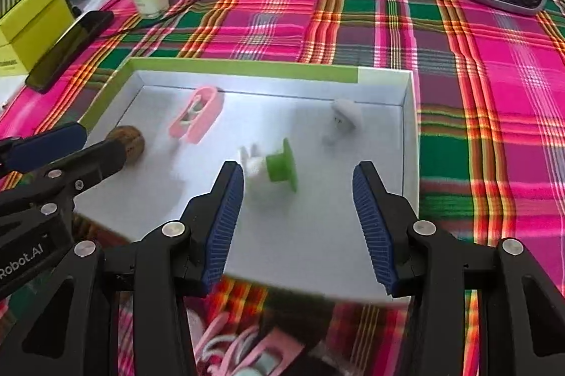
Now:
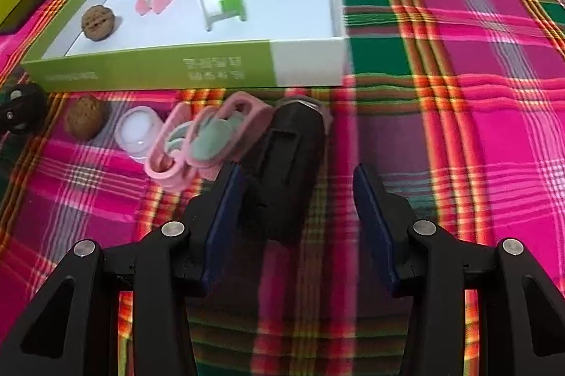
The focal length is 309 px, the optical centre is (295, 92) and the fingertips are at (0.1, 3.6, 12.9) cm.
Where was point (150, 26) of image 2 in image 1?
[186, 157]
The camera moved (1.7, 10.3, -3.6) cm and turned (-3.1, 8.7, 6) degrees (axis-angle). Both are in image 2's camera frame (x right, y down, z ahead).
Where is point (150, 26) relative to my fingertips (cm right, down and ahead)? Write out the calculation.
Same point in image 1: (186, 157)
Lens distortion: too large to triangulate
Depth by eye: about 23.3 cm
Right of the camera: about -12.0 cm
Down from the camera: about -5.5 cm
Offset = (right, down, depth) - fingertips = (-12.0, -5.5, 23.3) - (0.1, 3.6, 12.9) = (-12.1, -9.1, 10.4) cm
Would the fingertips close on that exact spot? no
